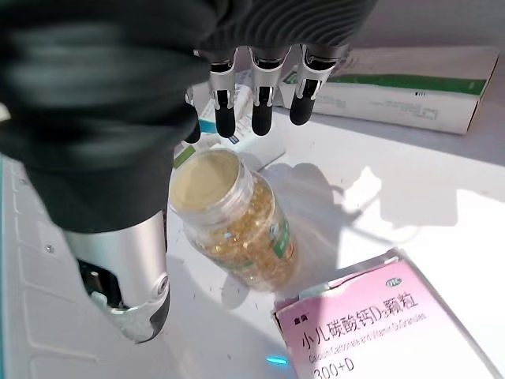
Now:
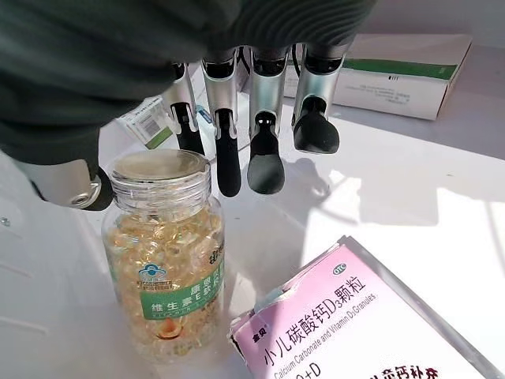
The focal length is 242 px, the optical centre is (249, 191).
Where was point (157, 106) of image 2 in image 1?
hidden
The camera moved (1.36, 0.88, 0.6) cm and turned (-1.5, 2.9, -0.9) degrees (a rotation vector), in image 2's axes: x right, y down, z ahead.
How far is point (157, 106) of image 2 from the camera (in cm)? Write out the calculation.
In image 1: hidden, so can't triangulate
Estimated depth ≈ 28.5 cm
